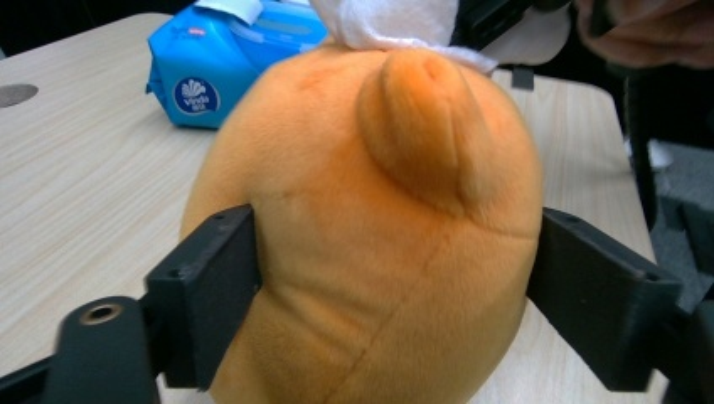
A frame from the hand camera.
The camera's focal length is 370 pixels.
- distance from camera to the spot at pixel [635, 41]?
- 15.5 centimetres
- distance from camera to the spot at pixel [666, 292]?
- 5.9 centimetres
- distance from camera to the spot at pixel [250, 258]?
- 8.1 centimetres
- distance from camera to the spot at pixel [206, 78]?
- 25.6 centimetres
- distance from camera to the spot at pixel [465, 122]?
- 7.1 centimetres
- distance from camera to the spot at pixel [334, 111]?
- 8.0 centimetres
